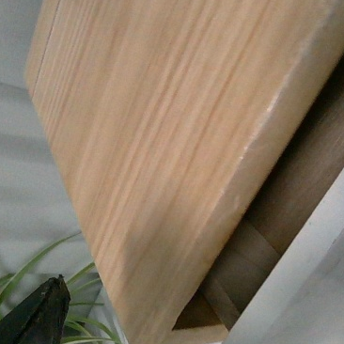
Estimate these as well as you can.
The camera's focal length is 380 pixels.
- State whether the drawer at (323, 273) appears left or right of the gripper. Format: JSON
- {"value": "right"}
